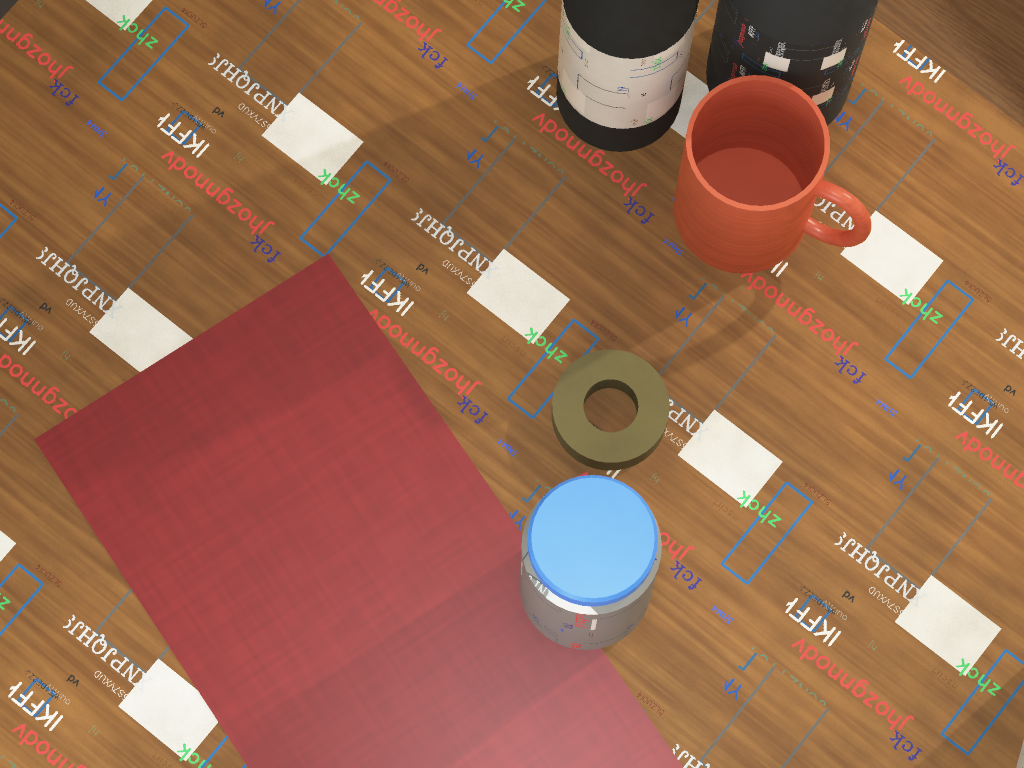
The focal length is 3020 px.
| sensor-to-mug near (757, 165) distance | 1.81m |
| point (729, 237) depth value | 1.74m |
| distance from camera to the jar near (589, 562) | 1.62m |
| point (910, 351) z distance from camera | 1.79m |
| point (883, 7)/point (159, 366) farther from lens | point (883, 7) |
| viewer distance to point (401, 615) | 1.74m |
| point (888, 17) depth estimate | 2.65m |
